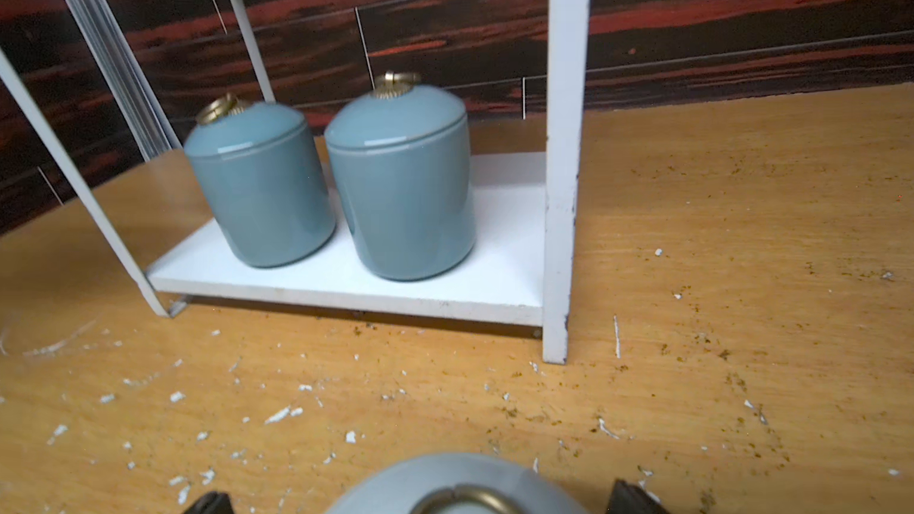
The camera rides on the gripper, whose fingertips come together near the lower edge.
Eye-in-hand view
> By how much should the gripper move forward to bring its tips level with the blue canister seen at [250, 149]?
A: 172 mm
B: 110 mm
A
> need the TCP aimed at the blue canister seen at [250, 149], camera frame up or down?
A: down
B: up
B
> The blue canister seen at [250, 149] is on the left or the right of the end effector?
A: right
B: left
B
